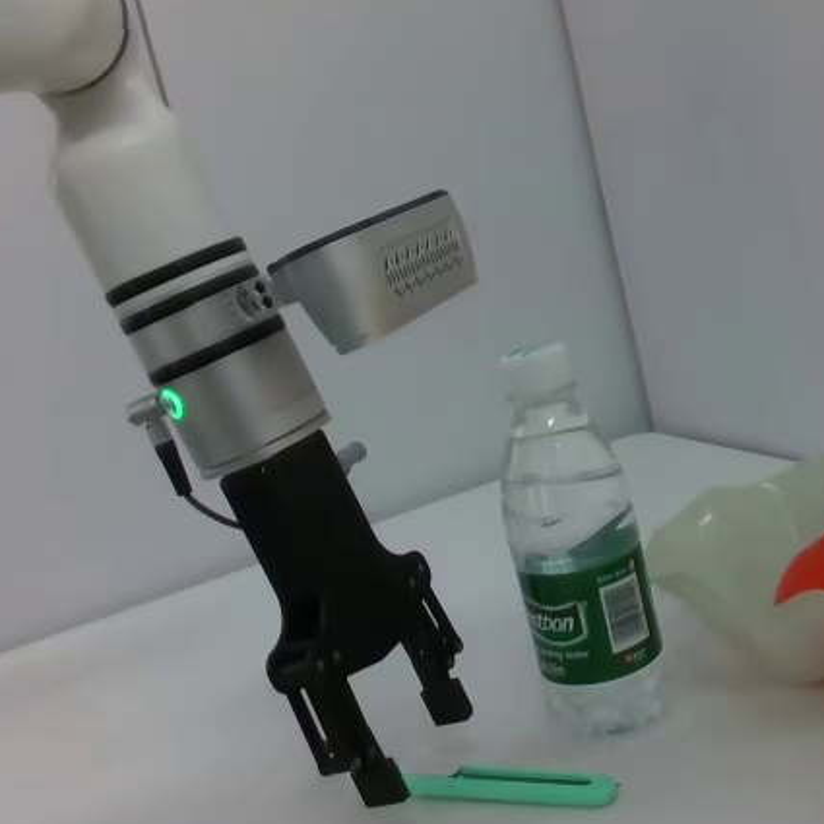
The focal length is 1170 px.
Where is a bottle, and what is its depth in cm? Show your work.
Location: (580, 567)
Edge pixels: (529, 350), (620, 731)
Span in pixels = √((620 − 529)² + (731 − 350)²) = 392 px
True span ≈ 17.7 cm
Distance = focal length × true span / span in pixels = 1170 × 17.7 / 392 = 52.8 cm
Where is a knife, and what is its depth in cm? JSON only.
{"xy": [512, 788], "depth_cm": 49.8}
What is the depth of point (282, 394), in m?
0.467
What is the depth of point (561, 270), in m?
1.044
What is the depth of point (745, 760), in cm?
49.1
